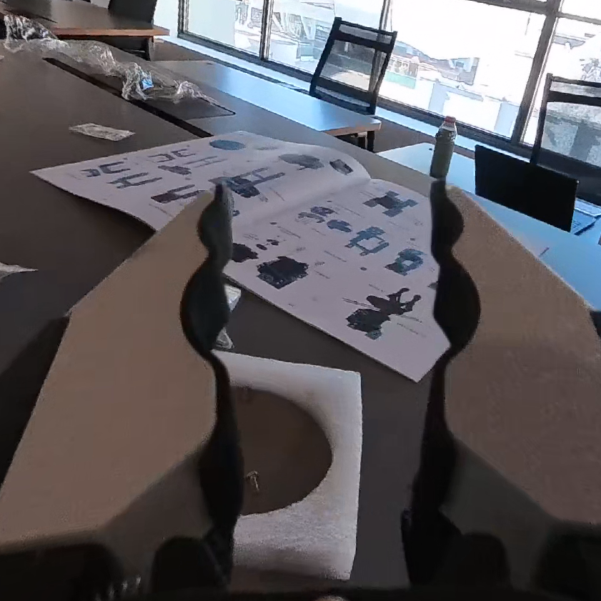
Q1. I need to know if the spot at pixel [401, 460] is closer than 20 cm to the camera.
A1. nope

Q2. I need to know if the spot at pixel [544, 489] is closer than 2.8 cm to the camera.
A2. nope

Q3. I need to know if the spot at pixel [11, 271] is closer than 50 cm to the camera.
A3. yep

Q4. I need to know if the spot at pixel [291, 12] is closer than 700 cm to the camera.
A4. yep

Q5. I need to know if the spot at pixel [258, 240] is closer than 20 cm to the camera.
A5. nope

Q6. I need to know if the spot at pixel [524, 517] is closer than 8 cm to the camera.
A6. yep

